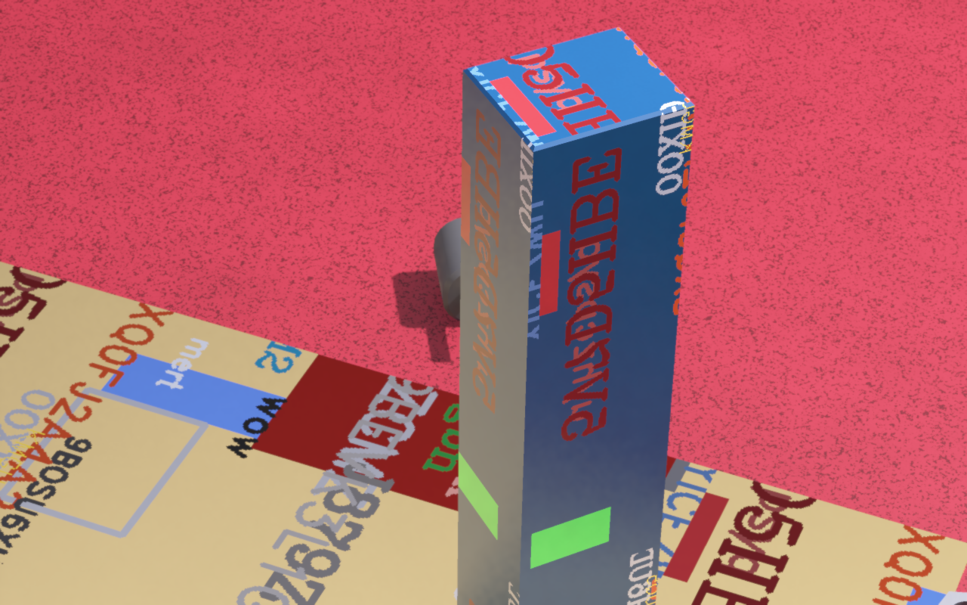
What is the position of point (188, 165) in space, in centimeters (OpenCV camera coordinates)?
(-10.4, -4.8, 92.6)

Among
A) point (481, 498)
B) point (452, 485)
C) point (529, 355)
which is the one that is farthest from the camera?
point (452, 485)

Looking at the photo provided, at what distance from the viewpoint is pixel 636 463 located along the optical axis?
0.673m

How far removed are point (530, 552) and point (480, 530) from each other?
0.025 metres

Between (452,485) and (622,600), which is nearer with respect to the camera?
(622,600)

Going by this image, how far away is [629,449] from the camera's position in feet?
2.192

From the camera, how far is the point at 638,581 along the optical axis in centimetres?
70.2

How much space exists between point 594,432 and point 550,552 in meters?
0.039

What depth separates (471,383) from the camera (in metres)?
0.670

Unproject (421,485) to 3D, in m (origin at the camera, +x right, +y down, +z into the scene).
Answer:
(-0.019, 0.056, 0.801)

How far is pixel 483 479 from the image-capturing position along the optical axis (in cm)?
68.3

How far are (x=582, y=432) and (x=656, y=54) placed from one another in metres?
0.353

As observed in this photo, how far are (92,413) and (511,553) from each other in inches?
7.78

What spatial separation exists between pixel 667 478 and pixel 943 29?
27.7 centimetres

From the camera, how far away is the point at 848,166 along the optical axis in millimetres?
931

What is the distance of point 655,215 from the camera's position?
0.622m

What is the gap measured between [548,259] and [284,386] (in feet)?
0.780

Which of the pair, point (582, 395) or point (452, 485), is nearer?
point (582, 395)

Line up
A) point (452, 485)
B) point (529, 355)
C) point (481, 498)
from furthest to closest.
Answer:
point (452, 485)
point (481, 498)
point (529, 355)

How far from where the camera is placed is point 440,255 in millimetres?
860

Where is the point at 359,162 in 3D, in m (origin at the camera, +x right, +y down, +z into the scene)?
(-0.044, -0.049, 0.929)

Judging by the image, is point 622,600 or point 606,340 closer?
point 606,340

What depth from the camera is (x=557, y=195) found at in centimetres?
60.3
